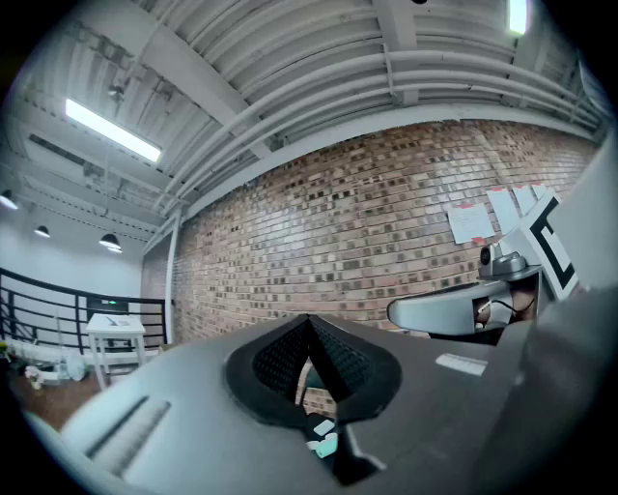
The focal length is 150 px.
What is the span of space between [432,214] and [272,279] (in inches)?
46.17

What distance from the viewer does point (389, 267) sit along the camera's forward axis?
0.773m

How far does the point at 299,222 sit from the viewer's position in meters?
1.094

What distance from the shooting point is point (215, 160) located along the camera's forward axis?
4.484 ft

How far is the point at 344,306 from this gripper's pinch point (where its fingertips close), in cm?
80.9

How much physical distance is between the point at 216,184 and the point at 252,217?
1.684 meters

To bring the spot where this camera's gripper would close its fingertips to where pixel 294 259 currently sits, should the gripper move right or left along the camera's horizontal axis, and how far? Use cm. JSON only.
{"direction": "left", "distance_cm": 12.6}

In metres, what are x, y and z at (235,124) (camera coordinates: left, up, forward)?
(0.672, 1.088, 0.997)

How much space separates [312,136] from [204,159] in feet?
5.438

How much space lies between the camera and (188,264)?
1779mm

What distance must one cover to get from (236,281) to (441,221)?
1643mm

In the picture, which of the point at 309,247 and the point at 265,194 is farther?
the point at 265,194

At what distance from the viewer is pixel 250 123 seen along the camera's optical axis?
1.143 meters

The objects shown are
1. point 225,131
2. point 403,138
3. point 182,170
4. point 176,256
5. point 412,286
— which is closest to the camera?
point 412,286

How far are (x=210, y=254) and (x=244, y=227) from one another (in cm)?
64.8

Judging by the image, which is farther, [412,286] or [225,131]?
[225,131]

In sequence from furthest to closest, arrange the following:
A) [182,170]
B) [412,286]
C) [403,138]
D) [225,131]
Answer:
1. [182,170]
2. [225,131]
3. [403,138]
4. [412,286]

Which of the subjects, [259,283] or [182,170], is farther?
[182,170]

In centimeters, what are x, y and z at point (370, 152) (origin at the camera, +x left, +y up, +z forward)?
(-46.6, 73.0, 98.0)

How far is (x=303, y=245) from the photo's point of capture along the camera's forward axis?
1.036m

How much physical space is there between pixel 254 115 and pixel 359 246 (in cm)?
170.3

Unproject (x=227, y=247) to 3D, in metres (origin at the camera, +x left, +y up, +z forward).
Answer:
(0.868, -0.022, 1.412)

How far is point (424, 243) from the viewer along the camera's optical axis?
2.345 ft

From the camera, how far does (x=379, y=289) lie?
2.523 ft

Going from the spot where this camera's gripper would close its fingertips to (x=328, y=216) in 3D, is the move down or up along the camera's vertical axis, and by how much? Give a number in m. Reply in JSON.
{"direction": "up", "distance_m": 0.262}

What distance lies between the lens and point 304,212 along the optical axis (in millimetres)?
1097

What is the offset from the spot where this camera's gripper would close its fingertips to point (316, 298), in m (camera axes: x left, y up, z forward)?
(-0.030, -0.285, 0.803)
